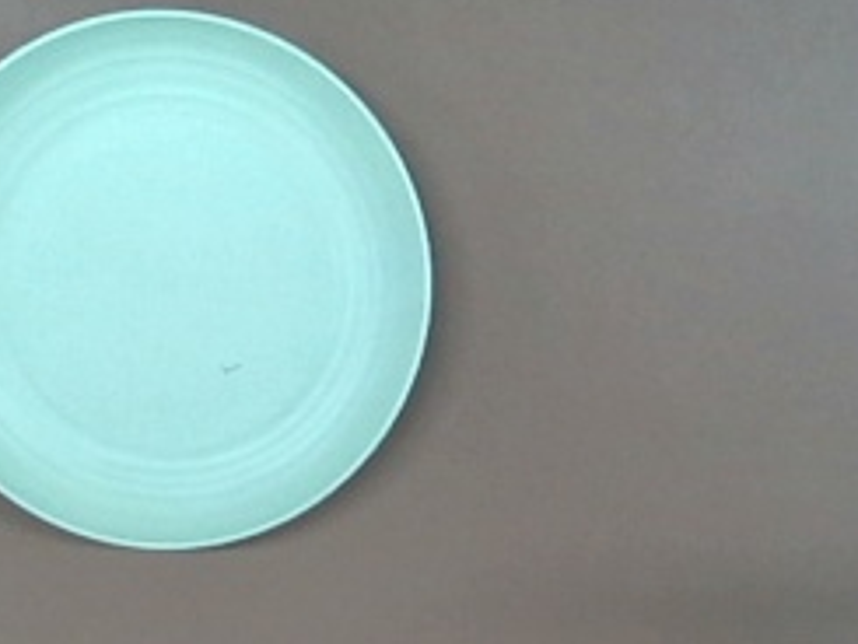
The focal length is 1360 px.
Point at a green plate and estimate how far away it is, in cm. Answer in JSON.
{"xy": [162, 260], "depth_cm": 58.4}
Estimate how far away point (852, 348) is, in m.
0.611
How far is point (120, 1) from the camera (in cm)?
57.2
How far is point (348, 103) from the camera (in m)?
0.567
